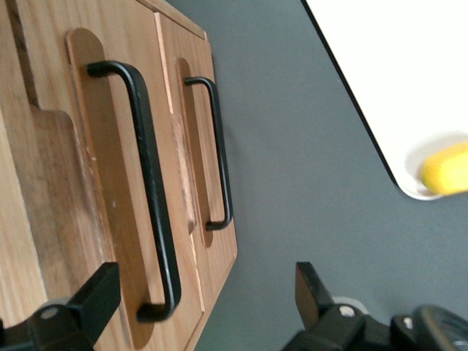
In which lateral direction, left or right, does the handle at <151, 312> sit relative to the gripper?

Left.

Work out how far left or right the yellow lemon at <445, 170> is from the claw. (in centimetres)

26.5 cm to the right.

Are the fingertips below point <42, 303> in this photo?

No.

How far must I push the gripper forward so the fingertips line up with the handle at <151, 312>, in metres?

0.038 m.

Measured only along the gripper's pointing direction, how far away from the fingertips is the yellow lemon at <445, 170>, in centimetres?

19.3 cm.

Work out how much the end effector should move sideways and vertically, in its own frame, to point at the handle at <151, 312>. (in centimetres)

3.9 cm to the left; 5.1 cm down.

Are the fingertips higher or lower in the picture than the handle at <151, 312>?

Higher.

